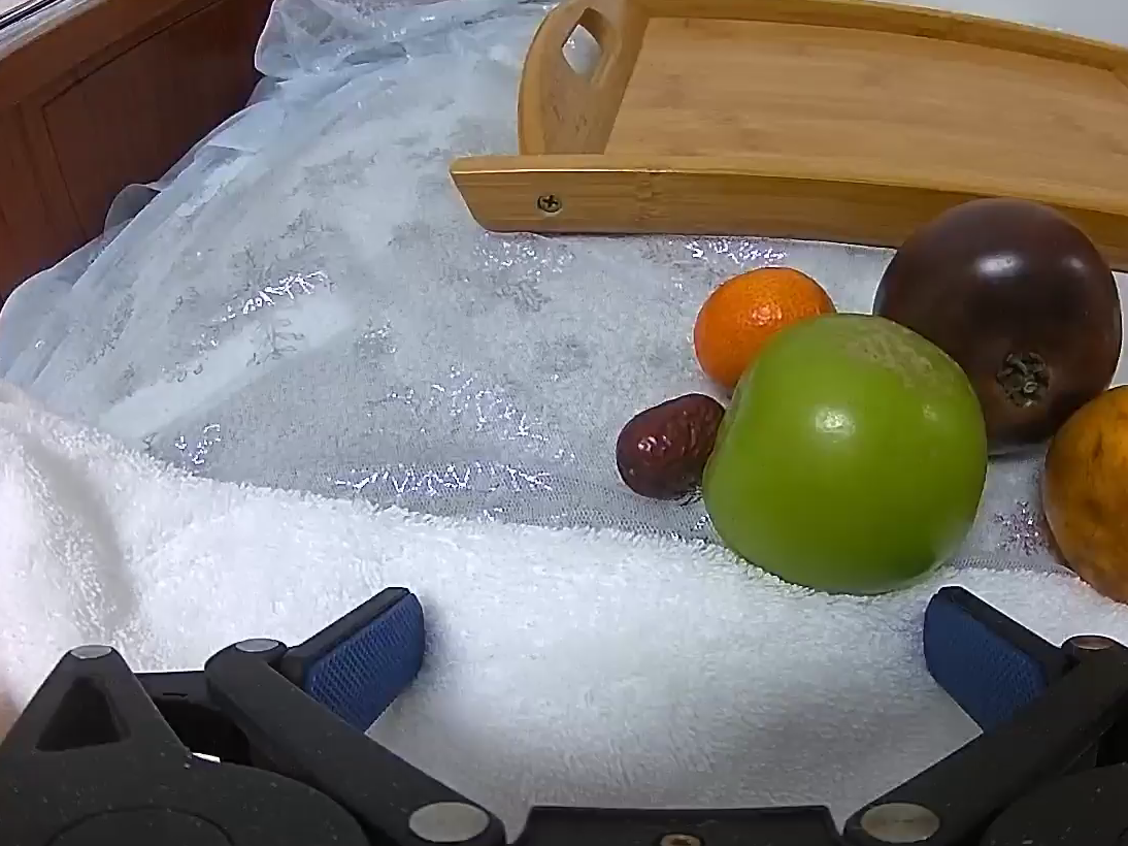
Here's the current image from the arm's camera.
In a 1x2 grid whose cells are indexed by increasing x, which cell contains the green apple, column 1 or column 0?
Column 1

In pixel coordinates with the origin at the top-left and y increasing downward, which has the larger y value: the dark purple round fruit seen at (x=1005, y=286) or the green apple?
The green apple

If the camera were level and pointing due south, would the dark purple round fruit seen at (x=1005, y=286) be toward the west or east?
West

